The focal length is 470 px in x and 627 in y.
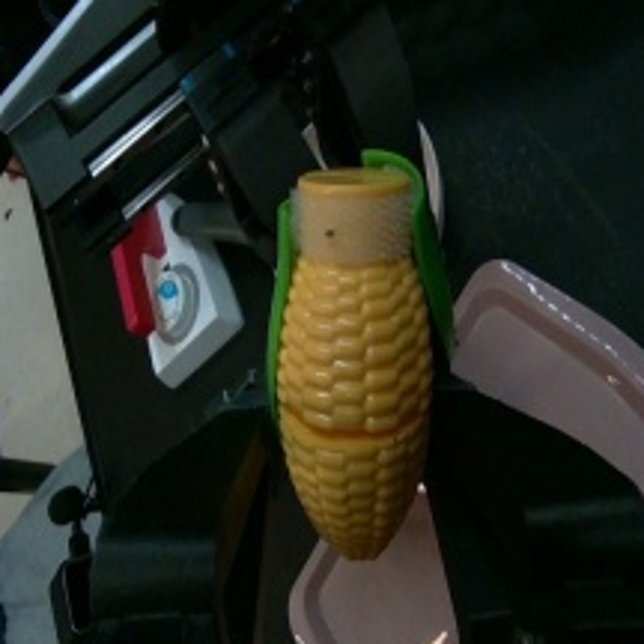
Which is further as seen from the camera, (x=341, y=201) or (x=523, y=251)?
(x=523, y=251)

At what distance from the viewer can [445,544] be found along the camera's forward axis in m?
0.11

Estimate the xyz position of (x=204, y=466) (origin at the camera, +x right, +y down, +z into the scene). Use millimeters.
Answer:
(-22, 20, 87)

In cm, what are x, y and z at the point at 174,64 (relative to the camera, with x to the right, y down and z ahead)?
(-4.3, -5.7, 13.8)

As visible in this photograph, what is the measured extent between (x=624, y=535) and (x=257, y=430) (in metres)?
0.07

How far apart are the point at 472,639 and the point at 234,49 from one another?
5.16 inches

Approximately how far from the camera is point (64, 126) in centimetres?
13.8

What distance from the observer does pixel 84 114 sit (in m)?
0.14

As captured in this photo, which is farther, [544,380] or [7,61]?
[7,61]

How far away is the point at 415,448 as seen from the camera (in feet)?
0.33

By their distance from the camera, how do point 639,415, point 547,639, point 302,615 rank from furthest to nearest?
point 302,615 → point 639,415 → point 547,639

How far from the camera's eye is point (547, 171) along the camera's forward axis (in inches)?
10.84

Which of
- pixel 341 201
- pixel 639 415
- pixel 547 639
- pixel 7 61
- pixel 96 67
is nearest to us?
pixel 547 639

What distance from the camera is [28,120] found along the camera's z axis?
0.14 meters

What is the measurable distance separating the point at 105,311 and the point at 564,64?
1.373 feet

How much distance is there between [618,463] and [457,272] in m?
0.12

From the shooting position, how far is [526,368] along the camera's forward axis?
10.50 inches

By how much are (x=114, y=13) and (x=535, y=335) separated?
235 mm

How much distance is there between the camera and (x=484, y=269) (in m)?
0.28

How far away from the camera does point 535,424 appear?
3.76 inches

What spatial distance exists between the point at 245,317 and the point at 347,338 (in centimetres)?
29.0

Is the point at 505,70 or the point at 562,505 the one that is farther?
the point at 505,70

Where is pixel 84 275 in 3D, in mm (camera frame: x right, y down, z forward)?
(-249, -36, 490)
